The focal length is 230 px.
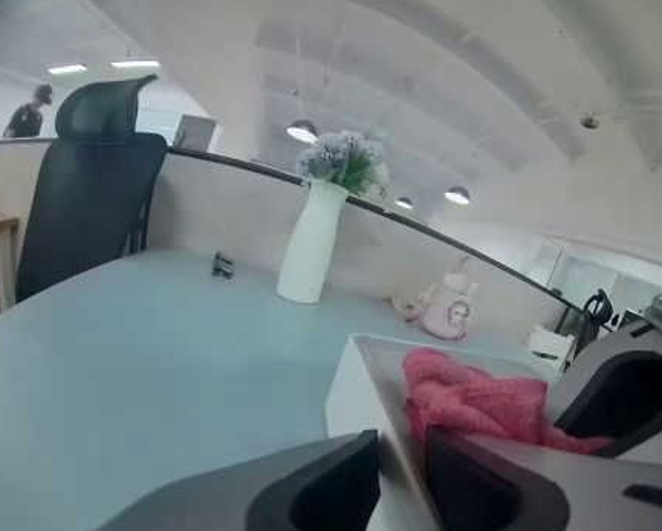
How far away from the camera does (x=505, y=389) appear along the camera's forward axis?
0.077 meters

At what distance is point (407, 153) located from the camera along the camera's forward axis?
497.9cm

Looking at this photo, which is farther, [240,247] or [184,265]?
[240,247]

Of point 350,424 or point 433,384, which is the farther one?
point 350,424

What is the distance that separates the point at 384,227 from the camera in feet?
2.141

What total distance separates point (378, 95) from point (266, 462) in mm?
4917

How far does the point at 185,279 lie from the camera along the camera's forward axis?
0.428 meters

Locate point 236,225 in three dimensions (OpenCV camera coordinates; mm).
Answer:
(-246, -105, 617)

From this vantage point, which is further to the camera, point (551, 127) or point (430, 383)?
point (551, 127)

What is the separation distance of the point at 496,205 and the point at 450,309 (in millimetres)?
5132

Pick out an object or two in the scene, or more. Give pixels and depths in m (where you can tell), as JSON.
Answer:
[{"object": "office chair", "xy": [97, 192]}, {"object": "cloth", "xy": [480, 403], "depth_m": 0.078}]

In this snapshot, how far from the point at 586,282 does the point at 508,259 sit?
1.884 meters

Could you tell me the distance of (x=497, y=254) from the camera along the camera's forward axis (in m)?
3.850

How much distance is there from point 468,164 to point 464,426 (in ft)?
18.039

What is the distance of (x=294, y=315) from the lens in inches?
15.92

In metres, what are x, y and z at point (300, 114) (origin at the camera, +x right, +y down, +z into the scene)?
(-0.802, -3.341, 4.967)

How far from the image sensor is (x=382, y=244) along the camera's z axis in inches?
26.06

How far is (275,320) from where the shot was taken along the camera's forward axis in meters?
0.370
